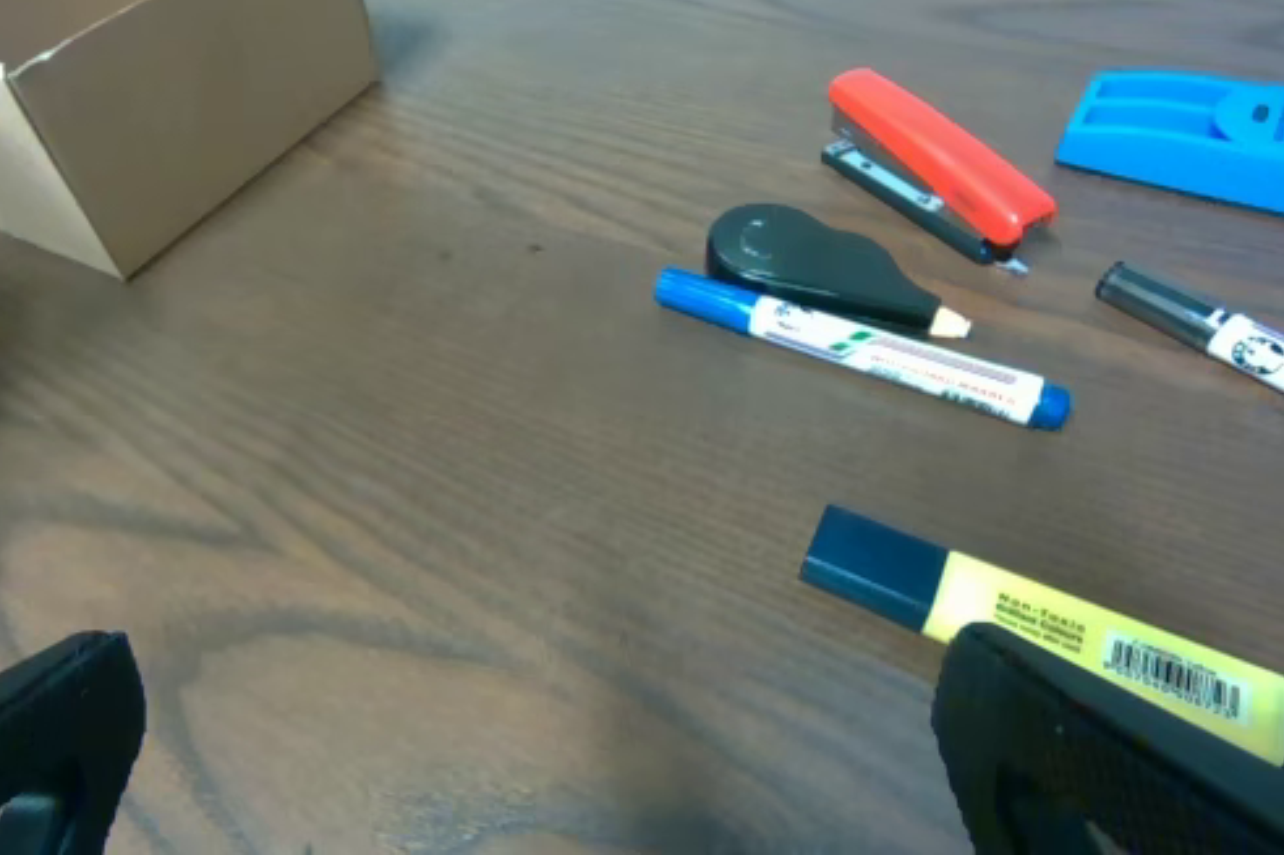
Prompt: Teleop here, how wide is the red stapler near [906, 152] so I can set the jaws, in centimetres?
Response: 3.6 cm

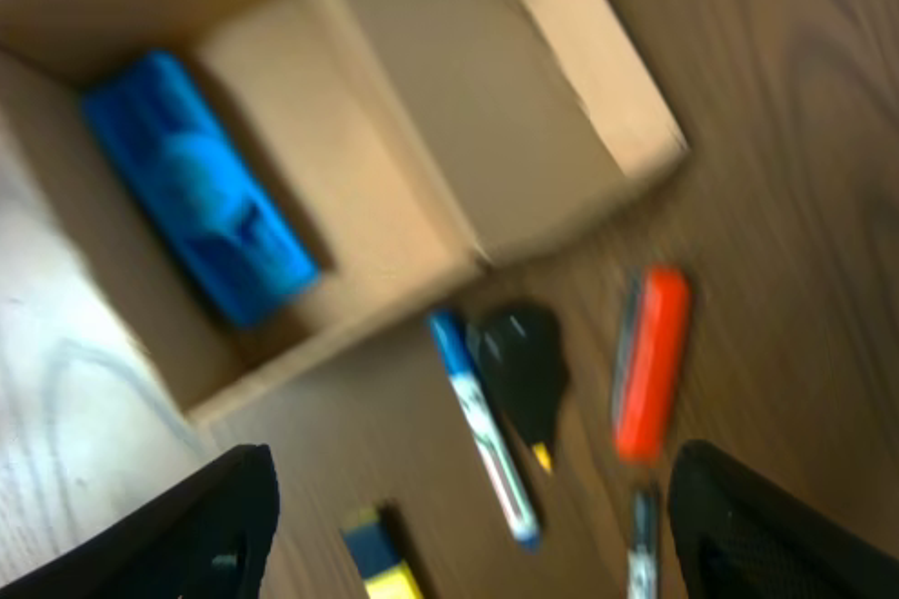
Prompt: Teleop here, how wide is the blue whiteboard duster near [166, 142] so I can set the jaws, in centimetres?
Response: 5.4 cm

